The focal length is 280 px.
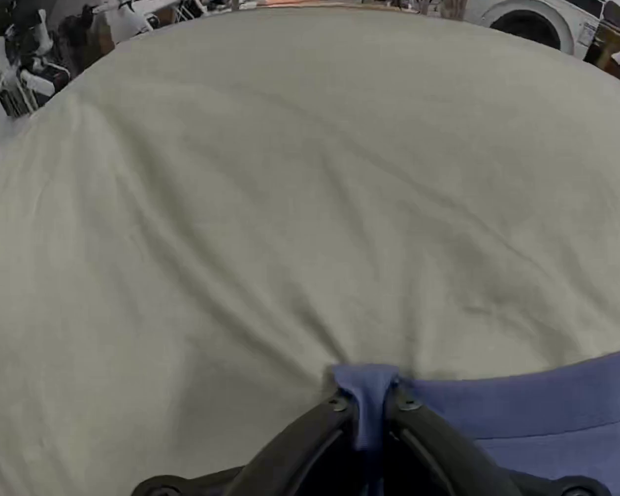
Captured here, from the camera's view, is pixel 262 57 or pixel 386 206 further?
pixel 262 57

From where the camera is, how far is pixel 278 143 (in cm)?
16.9

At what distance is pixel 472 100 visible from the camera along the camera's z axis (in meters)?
0.197

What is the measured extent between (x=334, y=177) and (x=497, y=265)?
94 millimetres

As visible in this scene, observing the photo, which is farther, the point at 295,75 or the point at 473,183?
the point at 295,75

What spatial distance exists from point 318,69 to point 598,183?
0.273m

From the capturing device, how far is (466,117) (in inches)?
7.11

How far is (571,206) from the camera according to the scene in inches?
4.90

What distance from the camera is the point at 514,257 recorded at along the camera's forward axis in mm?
109

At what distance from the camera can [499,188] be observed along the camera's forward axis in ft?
0.445

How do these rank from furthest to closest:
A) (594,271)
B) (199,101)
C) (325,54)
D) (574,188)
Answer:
(325,54), (199,101), (574,188), (594,271)

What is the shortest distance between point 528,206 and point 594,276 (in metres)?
0.058

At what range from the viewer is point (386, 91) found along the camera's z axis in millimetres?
205

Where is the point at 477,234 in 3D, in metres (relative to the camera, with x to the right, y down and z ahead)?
(0.081, -0.008, 0.119)

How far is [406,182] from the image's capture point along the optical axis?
142 mm

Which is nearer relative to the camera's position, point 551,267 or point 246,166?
point 551,267

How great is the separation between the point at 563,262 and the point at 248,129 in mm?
210

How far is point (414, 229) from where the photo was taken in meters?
0.124

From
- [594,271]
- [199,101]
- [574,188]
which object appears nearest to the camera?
[594,271]

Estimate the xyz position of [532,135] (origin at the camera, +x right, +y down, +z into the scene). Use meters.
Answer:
(0.177, -0.098, 0.168)

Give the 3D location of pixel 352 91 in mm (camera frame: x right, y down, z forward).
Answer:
(29, -129, 207)

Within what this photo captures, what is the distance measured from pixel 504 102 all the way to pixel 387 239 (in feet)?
0.694

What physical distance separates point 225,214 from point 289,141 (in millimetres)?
65
